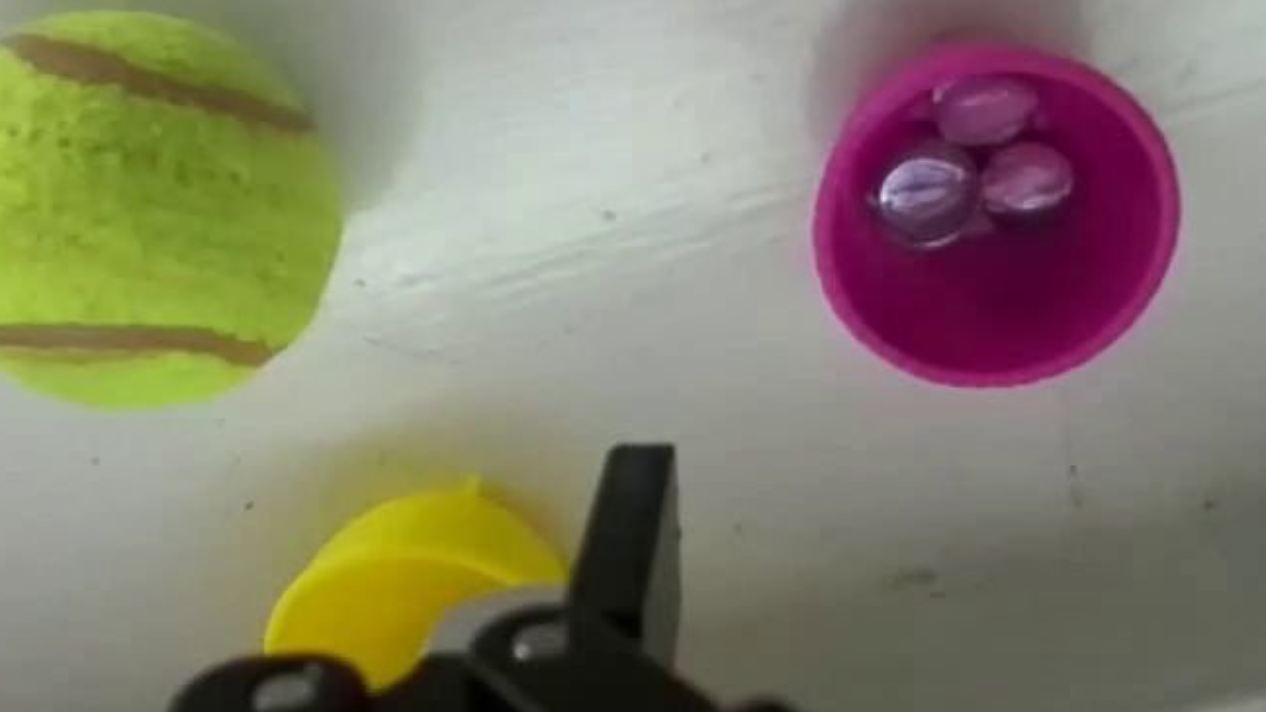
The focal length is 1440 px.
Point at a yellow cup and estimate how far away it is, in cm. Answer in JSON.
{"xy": [437, 550], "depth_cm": 26.3}
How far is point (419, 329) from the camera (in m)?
0.28
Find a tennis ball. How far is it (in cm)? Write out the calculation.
Position in the image: (124, 208)
Edges: (121, 12), (121, 405)
Span in the image = 405 − 12 = 393 px
Physical span ≈ 5.9 cm
Distance from the camera = focal length × physical span ÷ span in the image = 1440 × 5.9 ÷ 393 = 21.6 cm
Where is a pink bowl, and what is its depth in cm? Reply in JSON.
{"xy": [1000, 310], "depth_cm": 25.2}
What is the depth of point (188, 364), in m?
0.21
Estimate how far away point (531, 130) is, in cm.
25.8
